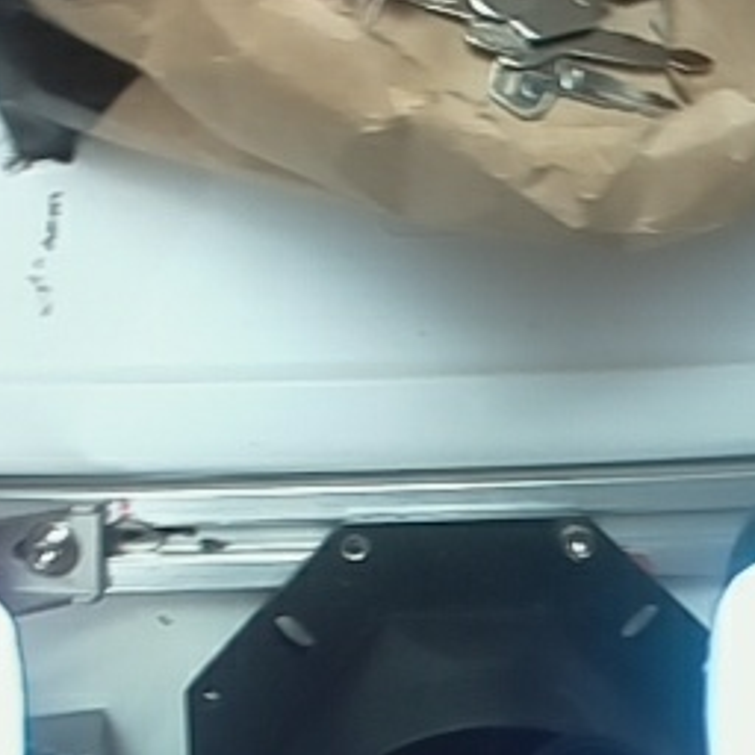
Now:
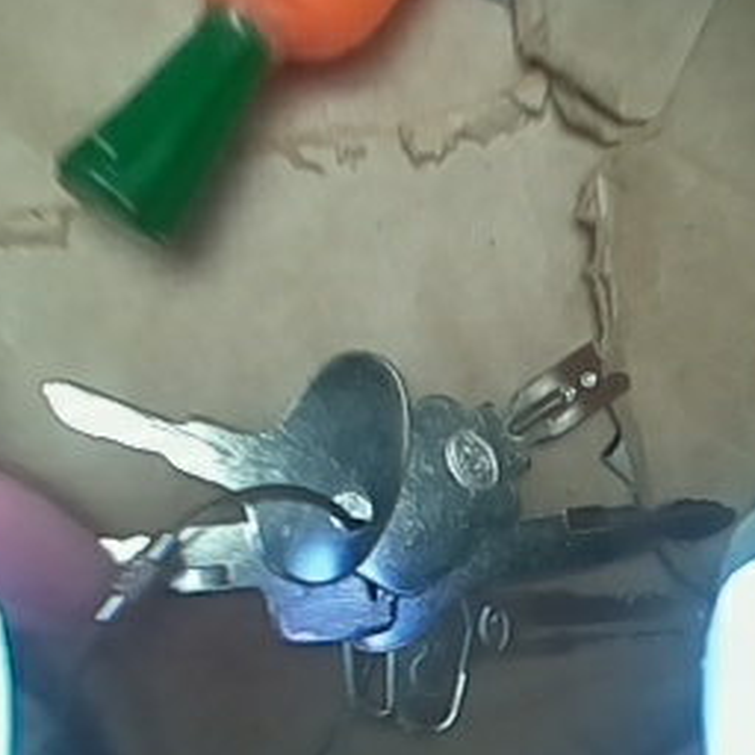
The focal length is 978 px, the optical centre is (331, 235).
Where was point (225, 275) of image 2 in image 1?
out of view
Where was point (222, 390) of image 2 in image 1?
out of view
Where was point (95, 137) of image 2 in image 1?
out of view
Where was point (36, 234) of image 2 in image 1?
out of view
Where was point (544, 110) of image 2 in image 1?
out of view
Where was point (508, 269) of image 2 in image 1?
out of view
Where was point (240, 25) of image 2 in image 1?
out of view
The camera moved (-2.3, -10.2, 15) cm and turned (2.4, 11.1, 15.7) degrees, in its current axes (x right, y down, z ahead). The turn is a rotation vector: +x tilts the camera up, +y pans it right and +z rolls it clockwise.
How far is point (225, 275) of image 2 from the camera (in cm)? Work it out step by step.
Same point in image 1: out of view, so can't triangulate
Estimated depth ≈ 14.5 cm
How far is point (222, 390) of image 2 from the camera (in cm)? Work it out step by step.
Same point in image 1: out of view, so can't triangulate
Estimated depth ≈ 14.3 cm
